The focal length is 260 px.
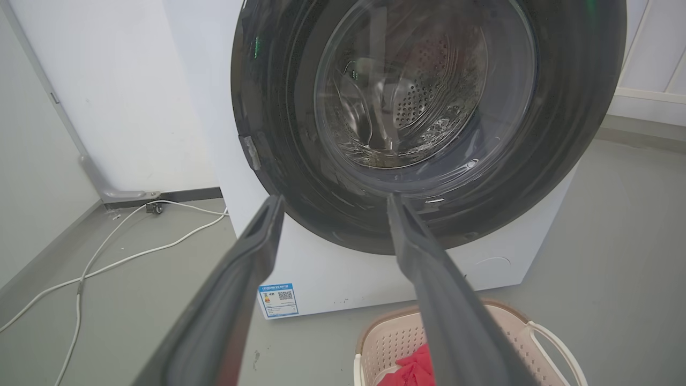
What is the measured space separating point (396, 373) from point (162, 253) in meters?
0.797

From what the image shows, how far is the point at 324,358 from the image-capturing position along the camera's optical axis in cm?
53.6

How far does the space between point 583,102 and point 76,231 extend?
4.948 feet

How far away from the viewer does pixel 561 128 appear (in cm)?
36.3

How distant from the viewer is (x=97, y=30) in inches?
27.94

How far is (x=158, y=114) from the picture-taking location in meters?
0.880

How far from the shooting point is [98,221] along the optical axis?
3.334 ft

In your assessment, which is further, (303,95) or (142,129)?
(142,129)

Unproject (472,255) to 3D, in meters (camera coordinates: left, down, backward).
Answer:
(-0.272, 0.149, -0.544)

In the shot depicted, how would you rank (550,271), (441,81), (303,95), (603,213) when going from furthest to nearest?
1. (603,213)
2. (550,271)
3. (441,81)
4. (303,95)

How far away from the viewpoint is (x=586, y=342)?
0.515 m

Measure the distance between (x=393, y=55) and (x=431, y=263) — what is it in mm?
367

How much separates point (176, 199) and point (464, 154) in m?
1.108

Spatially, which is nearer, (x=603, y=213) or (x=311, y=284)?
(x=311, y=284)

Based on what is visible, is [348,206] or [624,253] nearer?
[348,206]

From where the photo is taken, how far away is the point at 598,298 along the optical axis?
0.593 m

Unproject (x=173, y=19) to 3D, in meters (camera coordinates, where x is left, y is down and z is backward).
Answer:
(0.186, -0.183, -0.281)

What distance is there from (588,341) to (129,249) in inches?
50.97

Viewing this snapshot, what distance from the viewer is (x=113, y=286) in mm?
739

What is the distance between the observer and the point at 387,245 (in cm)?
45.1

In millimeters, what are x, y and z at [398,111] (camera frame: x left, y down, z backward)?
(-90, -117, -421)

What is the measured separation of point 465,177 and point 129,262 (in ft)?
3.274

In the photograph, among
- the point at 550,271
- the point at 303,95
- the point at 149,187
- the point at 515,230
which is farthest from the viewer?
the point at 149,187
